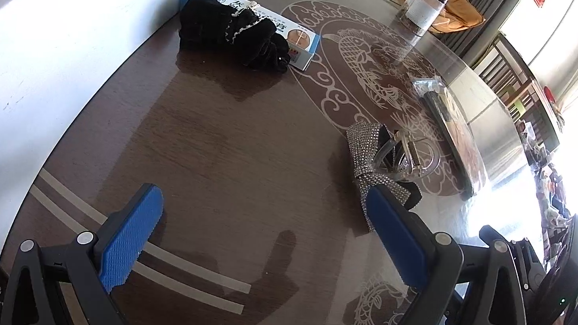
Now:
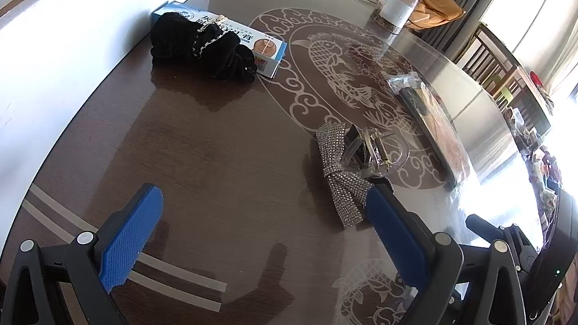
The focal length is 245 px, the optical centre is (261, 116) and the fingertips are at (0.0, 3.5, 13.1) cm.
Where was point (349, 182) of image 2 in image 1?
[378, 185]
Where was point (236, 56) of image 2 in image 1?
[271, 44]
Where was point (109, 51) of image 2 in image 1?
[133, 30]
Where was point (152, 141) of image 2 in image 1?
[177, 129]
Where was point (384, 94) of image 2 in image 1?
[410, 96]
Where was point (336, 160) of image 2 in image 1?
[368, 161]
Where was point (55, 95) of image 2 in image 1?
[78, 73]
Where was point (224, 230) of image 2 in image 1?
[251, 229]
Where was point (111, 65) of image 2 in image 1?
[135, 46]
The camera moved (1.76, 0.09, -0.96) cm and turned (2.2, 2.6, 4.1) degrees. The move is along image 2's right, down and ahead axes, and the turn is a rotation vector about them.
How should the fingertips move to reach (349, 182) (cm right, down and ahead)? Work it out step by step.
In image 1: (378, 185)
Lens distortion: too large to triangulate
Depth: about 17.8 cm
Right of the camera: about 6.8 cm
Down from the camera: about 5.1 cm
From the fingertips = (right, down, depth) - fingertips = (6.8, 5.1, 17.8) - (0.0, 3.5, 13.1) = (6.8, 1.6, 4.7) cm
Between the fingers? no
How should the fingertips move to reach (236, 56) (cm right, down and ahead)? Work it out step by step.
In image 1: (271, 44)
Lens distortion: too large to triangulate
Depth: about 21.6 cm
Right of the camera: about -2.3 cm
Down from the camera: about -5.5 cm
From the fingertips = (right, down, depth) - fingertips = (-2.3, -5.5, 21.6) - (0.0, 3.5, 13.1) = (-2.3, -9.0, 8.5) cm
Between the fingers? no
